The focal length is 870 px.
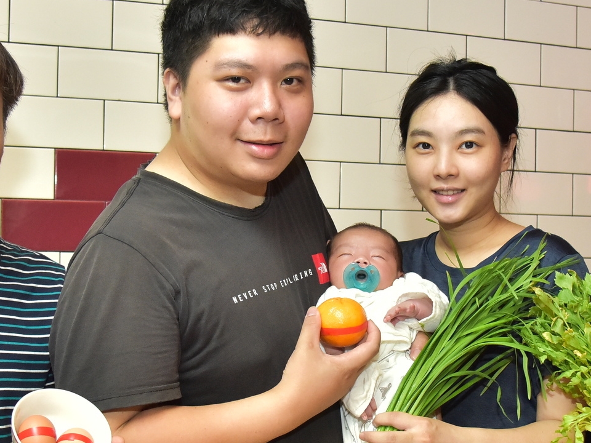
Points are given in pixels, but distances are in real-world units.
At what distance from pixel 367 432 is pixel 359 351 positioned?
0.60ft

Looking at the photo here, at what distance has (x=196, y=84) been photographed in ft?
4.61

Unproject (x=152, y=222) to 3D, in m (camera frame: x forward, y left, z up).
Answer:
(1.37, 0.22, 0.00)

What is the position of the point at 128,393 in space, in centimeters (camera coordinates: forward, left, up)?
(124, 24, -25)

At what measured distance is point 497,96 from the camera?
66.6 inches

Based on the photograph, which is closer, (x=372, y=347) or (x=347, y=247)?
(x=372, y=347)

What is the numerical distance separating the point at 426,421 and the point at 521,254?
0.41 meters

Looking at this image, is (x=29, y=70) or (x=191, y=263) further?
(x=29, y=70)

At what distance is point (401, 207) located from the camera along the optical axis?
2.76 m

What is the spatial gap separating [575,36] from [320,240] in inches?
68.4

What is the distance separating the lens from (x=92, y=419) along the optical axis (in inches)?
47.5

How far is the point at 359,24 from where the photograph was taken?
2712 millimetres

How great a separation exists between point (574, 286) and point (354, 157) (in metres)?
1.36

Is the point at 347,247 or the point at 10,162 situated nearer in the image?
the point at 347,247

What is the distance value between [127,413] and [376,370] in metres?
0.44

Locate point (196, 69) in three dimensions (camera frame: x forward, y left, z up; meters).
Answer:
(1.41, 0.16, 0.24)

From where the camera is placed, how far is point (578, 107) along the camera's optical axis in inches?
118

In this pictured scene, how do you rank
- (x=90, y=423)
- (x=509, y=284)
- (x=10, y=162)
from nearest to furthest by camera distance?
(x=90, y=423), (x=509, y=284), (x=10, y=162)

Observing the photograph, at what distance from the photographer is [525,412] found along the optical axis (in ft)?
5.25

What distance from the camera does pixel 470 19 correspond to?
9.33 feet

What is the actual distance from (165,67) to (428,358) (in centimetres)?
67

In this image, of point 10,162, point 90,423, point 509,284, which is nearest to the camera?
point 90,423

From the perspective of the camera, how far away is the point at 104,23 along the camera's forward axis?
2.47m
